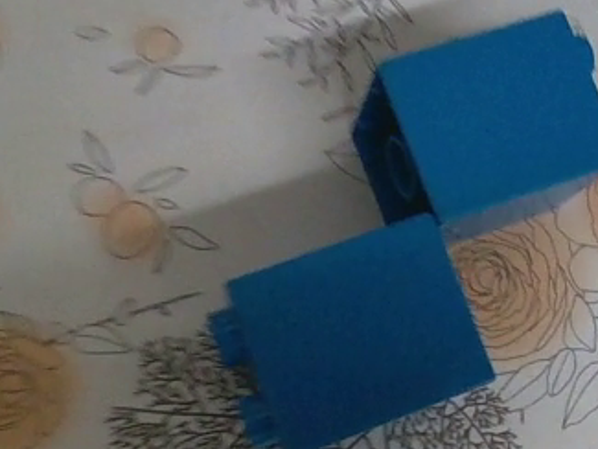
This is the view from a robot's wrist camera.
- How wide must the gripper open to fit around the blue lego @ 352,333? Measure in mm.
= 38
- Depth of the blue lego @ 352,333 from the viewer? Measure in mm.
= 121
